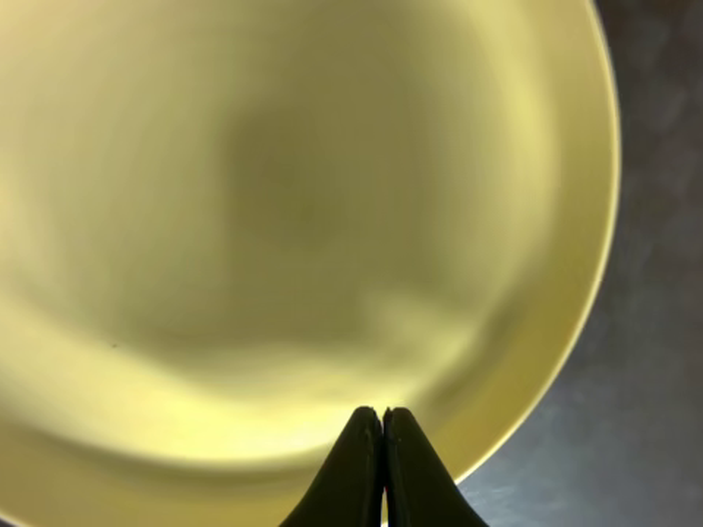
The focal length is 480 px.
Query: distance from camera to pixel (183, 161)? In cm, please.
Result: 12.5 centimeters
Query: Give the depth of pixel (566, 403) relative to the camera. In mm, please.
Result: 129 millimeters
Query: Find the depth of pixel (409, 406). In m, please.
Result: 0.124 meters
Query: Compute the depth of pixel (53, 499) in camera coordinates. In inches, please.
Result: 4.5 inches
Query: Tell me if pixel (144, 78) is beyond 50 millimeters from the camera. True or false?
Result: True
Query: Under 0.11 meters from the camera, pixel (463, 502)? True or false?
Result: True
